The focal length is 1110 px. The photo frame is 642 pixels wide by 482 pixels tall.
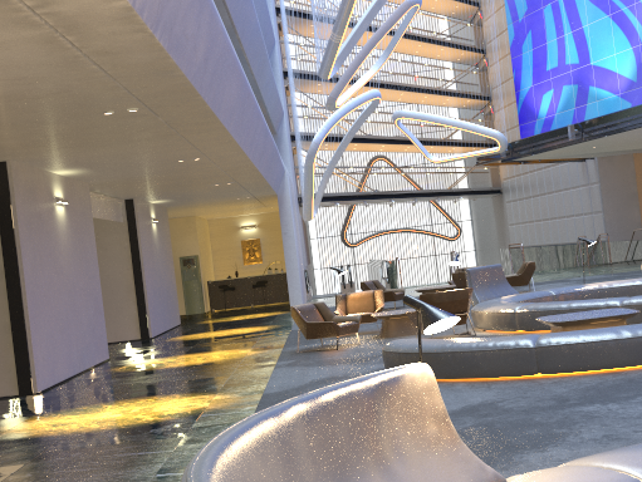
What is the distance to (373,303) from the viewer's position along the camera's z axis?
20788 millimetres

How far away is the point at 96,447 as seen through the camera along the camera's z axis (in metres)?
10.4

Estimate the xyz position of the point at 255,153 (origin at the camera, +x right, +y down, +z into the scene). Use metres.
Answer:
(-1.26, -1.68, 21.46)

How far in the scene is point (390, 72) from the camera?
5218cm

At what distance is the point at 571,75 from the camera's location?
38203mm

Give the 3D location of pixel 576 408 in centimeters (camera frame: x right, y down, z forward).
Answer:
(213, 140, 927)

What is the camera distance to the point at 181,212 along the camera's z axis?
120 feet

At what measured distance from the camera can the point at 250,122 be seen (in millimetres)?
18608

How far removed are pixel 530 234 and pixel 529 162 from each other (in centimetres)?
1285

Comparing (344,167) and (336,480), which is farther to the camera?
(344,167)

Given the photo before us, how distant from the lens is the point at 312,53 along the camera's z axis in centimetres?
4684

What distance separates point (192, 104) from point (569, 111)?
2754cm

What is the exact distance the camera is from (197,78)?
1186 cm

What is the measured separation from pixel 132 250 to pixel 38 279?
10.0 meters

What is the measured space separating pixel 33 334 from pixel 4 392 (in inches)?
36.6

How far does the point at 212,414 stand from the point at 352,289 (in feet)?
93.7

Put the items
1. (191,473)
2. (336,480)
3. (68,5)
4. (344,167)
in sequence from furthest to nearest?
(344,167) → (68,5) → (336,480) → (191,473)

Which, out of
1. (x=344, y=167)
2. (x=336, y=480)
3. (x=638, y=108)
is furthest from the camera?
(x=344, y=167)

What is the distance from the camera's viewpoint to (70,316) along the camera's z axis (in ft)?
62.0

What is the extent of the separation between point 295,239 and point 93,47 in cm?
2436

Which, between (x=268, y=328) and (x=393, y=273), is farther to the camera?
(x=393, y=273)

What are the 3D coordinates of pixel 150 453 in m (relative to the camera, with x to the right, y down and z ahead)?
(-1.48, 1.84, 9.63)

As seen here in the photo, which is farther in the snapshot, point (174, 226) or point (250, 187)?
point (174, 226)
